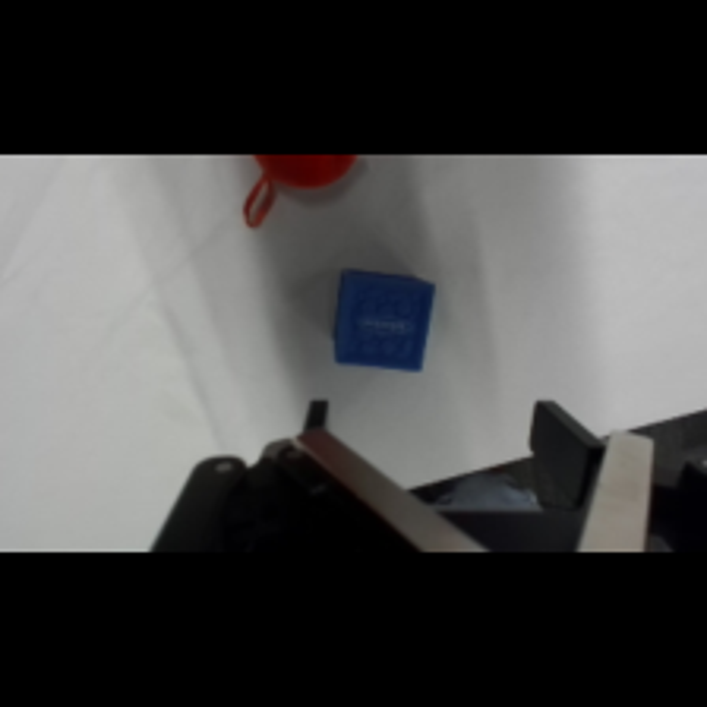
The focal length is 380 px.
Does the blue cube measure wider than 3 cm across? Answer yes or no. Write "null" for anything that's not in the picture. Yes
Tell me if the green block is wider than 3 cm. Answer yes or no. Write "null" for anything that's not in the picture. null
